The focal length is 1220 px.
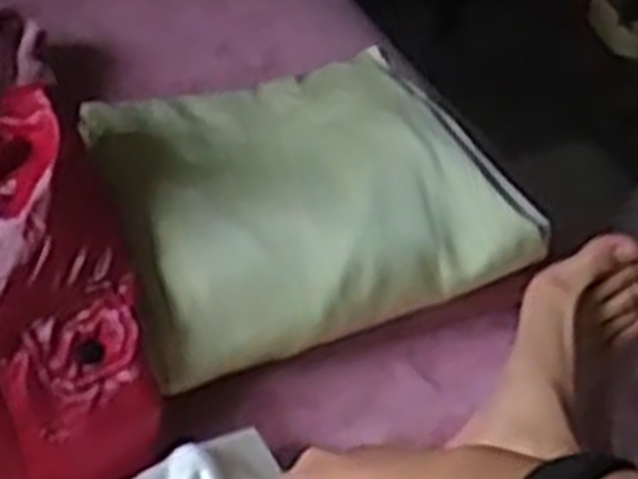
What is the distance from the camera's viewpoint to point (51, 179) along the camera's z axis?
0.738m

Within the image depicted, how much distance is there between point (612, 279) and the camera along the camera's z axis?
82.5 cm

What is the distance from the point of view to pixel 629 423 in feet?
2.647

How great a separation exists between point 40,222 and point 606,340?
0.381m

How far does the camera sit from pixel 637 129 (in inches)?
76.50

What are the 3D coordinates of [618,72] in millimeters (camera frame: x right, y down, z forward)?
(464, -257, 1948)

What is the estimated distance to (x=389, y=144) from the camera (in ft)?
2.759

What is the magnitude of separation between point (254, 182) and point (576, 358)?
241mm

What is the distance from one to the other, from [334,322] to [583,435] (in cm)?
17.0

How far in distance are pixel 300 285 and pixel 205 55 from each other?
0.384 metres

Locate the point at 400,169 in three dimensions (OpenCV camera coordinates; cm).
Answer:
(5.3, -4.6, 82.5)

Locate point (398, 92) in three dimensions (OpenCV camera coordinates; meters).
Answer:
(0.055, -0.103, 0.879)

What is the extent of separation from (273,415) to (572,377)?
0.631ft

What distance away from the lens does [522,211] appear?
2.714ft

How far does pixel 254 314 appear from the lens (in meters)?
0.765

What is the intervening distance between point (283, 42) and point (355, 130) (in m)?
0.256

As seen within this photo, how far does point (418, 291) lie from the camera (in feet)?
2.630

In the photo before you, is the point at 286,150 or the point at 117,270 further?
the point at 286,150

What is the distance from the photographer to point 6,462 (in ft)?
2.210
